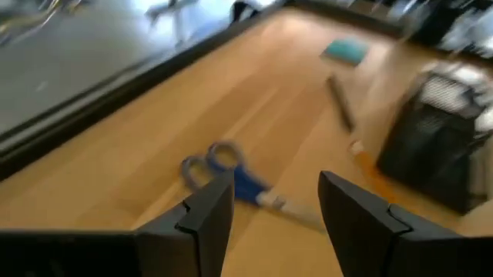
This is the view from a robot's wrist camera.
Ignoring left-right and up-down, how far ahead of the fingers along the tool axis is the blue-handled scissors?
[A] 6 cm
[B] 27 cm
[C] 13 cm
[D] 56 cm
[C]
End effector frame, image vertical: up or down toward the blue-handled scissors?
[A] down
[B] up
[A]
